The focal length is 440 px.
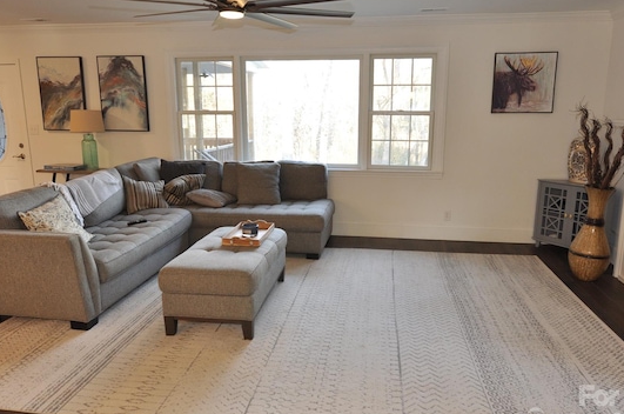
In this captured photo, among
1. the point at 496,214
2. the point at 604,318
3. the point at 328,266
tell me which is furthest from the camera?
the point at 496,214

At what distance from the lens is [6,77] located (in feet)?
18.8

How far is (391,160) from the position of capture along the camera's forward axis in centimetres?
519

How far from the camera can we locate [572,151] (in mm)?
4546

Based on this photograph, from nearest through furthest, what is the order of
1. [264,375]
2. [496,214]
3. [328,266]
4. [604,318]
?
[264,375] → [604,318] → [328,266] → [496,214]

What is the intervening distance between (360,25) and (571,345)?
3.76 metres

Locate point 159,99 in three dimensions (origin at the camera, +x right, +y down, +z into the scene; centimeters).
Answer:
(-187, -132, 550)

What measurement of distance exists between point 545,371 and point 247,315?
1.84 metres

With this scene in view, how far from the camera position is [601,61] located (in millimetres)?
4536

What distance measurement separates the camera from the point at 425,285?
3.84 meters

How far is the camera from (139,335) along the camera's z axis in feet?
9.98

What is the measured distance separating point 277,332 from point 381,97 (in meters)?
3.10

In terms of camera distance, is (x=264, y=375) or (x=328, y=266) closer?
(x=264, y=375)

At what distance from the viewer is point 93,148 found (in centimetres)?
553

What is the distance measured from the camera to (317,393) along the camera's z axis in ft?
7.92

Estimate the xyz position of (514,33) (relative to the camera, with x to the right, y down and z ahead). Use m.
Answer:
(2.15, -1.84, 4.64)

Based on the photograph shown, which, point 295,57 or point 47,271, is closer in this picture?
point 47,271

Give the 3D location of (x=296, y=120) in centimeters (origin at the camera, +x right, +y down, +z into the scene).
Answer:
(-18, -104, 536)

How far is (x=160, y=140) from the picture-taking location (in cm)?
561

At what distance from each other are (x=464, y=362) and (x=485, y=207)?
279 cm

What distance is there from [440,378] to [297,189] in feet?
9.61

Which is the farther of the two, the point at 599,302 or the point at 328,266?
the point at 328,266

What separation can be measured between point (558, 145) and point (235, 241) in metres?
3.72
